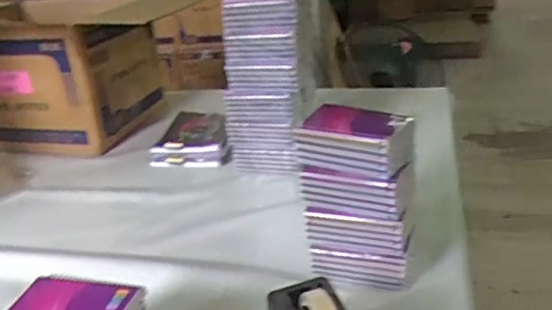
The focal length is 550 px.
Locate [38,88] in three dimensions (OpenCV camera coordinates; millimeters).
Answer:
(-489, -137, 1134)

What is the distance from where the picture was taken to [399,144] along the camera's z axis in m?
0.648

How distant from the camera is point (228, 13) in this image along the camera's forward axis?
948 millimetres

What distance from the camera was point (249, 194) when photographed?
96.5 cm

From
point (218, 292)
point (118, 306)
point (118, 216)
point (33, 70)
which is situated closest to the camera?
point (118, 306)

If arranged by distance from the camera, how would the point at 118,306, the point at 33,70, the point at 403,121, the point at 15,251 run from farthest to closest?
the point at 33,70
the point at 15,251
the point at 403,121
the point at 118,306

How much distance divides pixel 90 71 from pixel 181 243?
0.438 m

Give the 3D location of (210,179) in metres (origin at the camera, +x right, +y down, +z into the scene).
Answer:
(-0.124, 0.047, 1.049)

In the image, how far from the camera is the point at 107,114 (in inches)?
46.36

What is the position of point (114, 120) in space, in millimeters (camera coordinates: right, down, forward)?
(-348, -75, 1187)

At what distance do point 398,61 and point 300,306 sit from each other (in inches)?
69.65

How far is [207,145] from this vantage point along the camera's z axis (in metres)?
1.143

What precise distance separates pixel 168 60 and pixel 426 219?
5.172ft

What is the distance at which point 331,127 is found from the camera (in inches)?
28.59

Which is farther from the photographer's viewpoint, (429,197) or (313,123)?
(429,197)

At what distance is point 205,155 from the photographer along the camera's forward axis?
1133mm

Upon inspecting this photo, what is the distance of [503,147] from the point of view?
2.599m

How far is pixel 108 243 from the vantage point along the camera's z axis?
94.1cm

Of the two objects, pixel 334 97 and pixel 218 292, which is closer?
pixel 218 292

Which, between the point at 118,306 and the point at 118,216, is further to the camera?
the point at 118,216

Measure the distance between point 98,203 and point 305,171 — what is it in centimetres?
46.9

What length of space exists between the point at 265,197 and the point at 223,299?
0.240m

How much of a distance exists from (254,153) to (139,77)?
387mm
